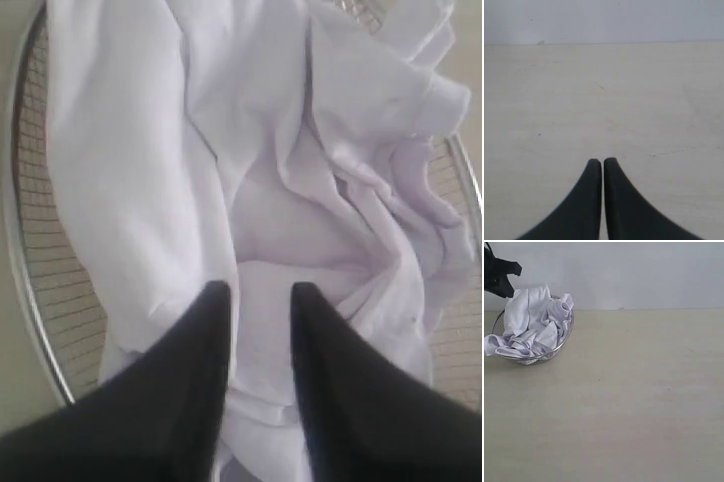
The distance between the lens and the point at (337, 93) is 24 cm.
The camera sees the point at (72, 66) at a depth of 21 cm.
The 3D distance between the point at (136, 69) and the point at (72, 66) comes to 3 cm.
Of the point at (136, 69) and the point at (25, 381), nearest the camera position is the point at (136, 69).
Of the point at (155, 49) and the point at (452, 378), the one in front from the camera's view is the point at (155, 49).
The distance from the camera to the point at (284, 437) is 23 cm.
